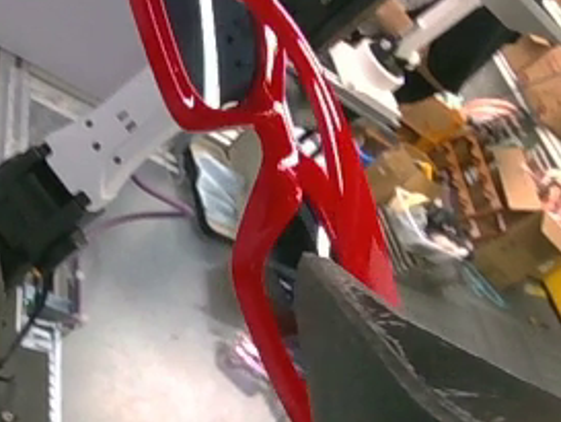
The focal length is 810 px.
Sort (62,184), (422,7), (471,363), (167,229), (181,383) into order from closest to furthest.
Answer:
(471,363) < (62,184) < (181,383) < (167,229) < (422,7)

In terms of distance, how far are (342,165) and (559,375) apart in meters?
3.80

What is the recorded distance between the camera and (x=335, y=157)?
177 mm

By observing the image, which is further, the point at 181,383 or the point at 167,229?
the point at 167,229

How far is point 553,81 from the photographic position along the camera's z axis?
4.17m

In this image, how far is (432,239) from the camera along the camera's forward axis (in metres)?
3.20

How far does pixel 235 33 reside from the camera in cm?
16.4

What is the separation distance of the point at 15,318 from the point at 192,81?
0.55 metres

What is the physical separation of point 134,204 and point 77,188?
0.31 metres

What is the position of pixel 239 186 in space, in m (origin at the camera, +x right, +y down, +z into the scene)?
(-0.055, -0.032, 1.034)

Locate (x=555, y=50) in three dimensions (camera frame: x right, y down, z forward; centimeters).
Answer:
(135.4, -80.6, 420.3)

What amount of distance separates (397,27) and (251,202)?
4.874ft

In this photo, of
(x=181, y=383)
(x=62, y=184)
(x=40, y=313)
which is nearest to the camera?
(x=62, y=184)

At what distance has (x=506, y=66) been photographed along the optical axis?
14.209 feet

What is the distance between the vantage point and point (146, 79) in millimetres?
567

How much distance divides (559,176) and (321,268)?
393.6cm

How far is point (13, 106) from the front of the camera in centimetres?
82.6

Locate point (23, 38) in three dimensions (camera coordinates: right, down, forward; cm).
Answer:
(-28.8, -19.4, 86.2)

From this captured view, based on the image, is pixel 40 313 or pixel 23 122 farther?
pixel 23 122

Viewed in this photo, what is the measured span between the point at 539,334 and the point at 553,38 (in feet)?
9.41

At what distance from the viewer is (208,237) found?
0.95 m

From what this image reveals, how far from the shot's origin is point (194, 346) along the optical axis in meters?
0.83

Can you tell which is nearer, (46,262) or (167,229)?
(46,262)
